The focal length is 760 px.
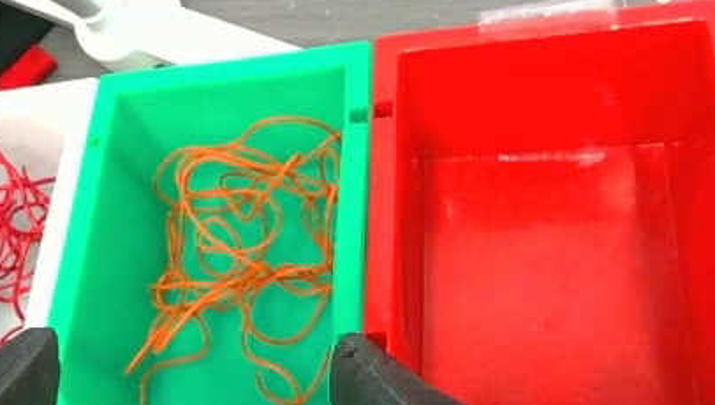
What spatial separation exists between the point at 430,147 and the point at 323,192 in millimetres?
52

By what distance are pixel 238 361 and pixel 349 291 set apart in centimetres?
9.7

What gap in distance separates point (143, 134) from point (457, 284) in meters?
0.152

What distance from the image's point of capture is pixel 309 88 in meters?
0.316

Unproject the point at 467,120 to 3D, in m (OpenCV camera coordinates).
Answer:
(0.044, -0.034, 0.338)

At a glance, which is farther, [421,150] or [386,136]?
[421,150]

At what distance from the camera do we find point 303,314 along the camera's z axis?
337 mm

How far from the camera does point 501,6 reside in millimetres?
403

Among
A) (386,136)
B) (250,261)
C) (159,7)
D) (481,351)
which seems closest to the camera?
(386,136)

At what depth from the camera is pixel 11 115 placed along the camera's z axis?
337 millimetres

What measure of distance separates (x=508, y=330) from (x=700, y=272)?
0.070 metres

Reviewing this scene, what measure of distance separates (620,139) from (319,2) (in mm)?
174

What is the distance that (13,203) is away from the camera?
0.369m

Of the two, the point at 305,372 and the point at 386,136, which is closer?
the point at 386,136

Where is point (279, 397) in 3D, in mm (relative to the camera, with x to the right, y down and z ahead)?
(-33, 83, 321)

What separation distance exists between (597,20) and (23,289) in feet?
0.918

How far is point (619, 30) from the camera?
290mm

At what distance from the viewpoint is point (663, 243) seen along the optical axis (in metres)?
0.328

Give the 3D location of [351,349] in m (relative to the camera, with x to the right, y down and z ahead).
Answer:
(-0.001, 0.025, 0.132)

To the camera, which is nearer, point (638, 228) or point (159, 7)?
point (638, 228)

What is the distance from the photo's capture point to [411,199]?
317mm

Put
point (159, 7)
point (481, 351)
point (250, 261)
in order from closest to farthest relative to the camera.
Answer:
point (481, 351) < point (250, 261) < point (159, 7)

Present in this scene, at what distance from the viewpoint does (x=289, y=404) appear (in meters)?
0.316
